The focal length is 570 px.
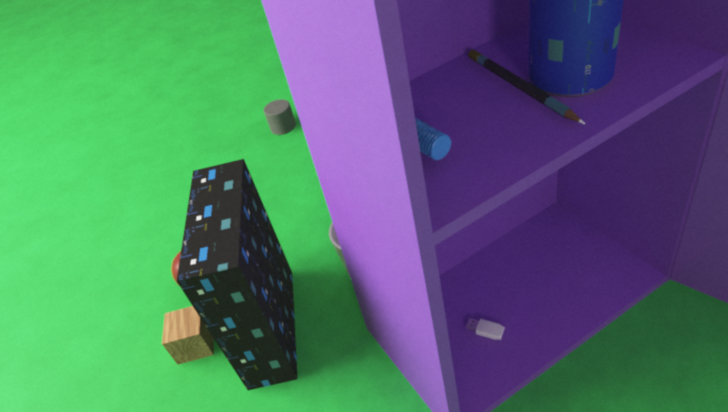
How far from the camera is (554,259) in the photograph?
2.236 feet

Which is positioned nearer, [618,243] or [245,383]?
[245,383]

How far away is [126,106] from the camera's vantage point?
119.2 cm

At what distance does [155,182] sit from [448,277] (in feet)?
1.820

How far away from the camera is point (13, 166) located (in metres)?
1.104

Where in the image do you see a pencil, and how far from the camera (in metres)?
(524, 86), 0.458 metres

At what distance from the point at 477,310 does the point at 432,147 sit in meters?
0.311

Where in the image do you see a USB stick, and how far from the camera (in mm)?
(486, 328), 622 mm

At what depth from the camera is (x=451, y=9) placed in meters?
0.494

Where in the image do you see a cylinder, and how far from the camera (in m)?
[280,117], 0.981 m

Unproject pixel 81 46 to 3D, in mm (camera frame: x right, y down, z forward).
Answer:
(-734, -415, 1477)

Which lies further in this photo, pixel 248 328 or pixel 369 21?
pixel 248 328

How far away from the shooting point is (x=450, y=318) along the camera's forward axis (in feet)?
2.130

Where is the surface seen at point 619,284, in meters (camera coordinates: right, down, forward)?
(0.288, 0.088, 0.639)

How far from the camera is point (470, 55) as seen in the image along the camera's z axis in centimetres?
51.2

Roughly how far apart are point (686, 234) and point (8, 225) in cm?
101.1

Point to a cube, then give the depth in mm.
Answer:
[186,336], 660 mm

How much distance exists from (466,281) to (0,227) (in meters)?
0.794

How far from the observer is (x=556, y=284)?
0.655 meters

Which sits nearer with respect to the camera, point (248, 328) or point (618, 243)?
point (248, 328)

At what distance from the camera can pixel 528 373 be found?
583mm
